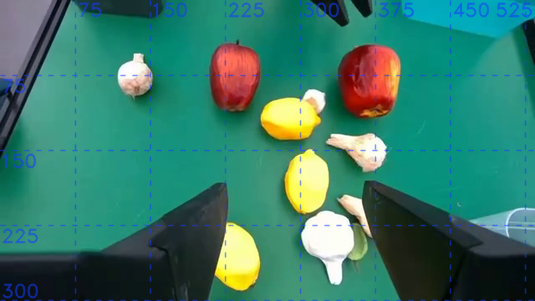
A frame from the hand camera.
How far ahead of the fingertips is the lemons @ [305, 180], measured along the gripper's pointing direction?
167 mm
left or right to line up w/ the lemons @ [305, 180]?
right
